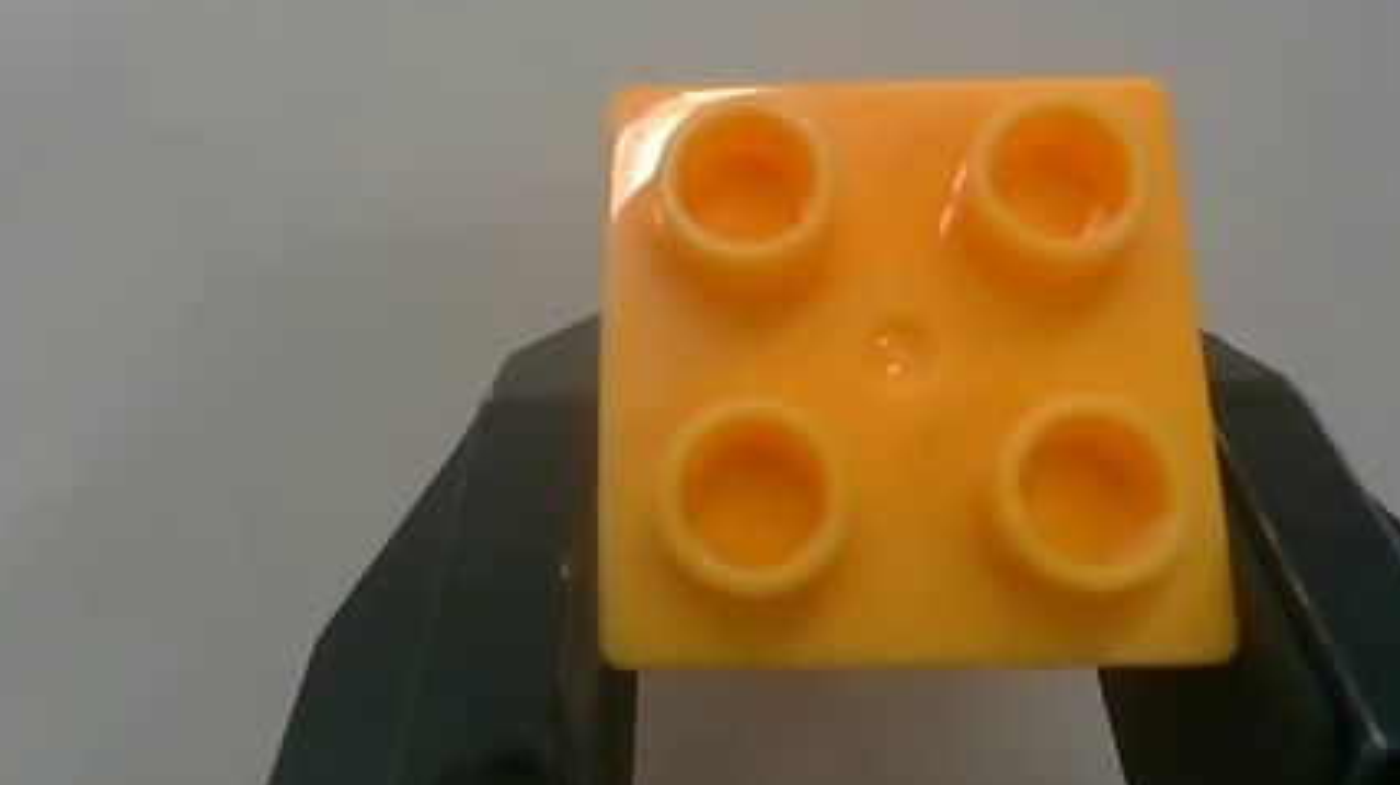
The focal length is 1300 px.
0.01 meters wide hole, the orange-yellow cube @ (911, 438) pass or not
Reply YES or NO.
NO
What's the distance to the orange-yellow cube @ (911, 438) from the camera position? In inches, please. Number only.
2.8
